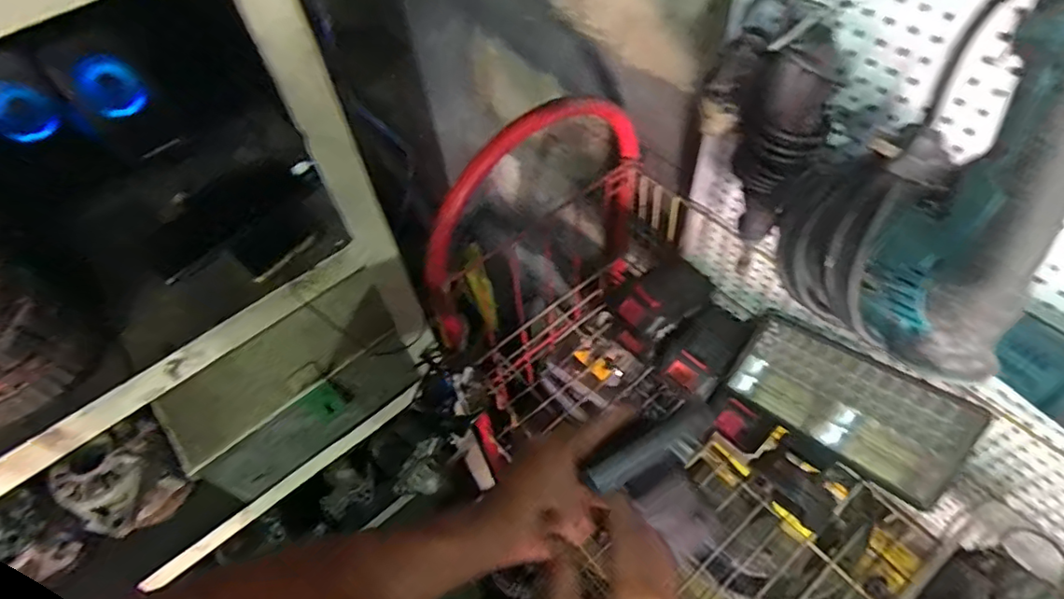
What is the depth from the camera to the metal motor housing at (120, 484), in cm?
71.2
